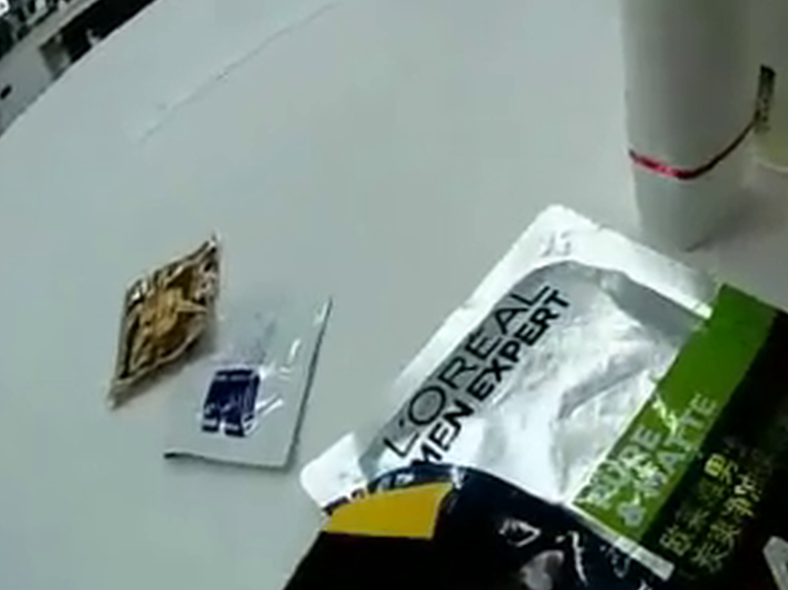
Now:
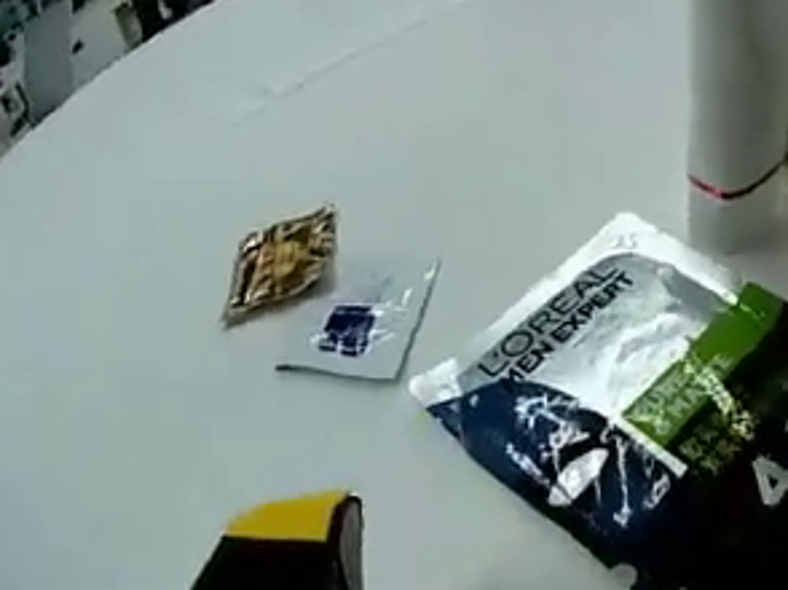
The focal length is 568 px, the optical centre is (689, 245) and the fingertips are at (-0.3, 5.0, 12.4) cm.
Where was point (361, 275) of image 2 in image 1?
[245, 325]
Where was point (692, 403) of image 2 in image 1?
[670, 473]
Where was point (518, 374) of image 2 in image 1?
[433, 451]
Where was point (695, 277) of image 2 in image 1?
[653, 286]
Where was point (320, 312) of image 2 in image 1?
[201, 380]
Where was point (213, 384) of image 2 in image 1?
[105, 479]
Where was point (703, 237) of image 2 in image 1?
[658, 228]
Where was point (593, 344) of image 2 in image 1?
[523, 399]
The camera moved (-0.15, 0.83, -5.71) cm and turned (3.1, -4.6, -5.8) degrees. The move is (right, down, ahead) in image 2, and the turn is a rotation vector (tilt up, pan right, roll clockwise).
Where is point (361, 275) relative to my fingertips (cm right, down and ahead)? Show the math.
Match in image 1: (245, 325)
Lens distortion: too large to triangulate
Depth ~ 22.1 cm
Right of the camera ~ -14.5 cm
Down from the camera ~ 1.3 cm
Offset = (right, down, depth) - fingertips = (-14.5, 1.3, 22.1) - (-0.3, 5.0, 12.4) = (-14.2, -3.7, 9.7) cm
Between the fingers? no
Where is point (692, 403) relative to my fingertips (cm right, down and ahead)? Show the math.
Match in image 1: (670, 473)
Lens distortion: small
With the camera's turn undone = (670, 473) rotated by (-3.1, 4.6, 5.8) degrees = (691, 508)
Parallax in y = 508 - 403 = 105 px
Pixels from centre = 508 - 245 = 263 px
Depth = (focal length * move down - pixels from centre * move ahead) / parallax = (568 * 0.83 - 263 * (-5.71)) / 105 = (471.44 - (-1501.73)) / 105 = 1973.17 / 105 = 18.8 cm
Right of the camera ~ 0.1 cm
Down from the camera ~ 5.4 cm
Offset = (right, down, depth) - fingertips = (0.1, 5.4, 18.8) - (-0.3, 5.0, 12.4) = (0.4, 0.4, 6.4) cm
Between the fingers? no
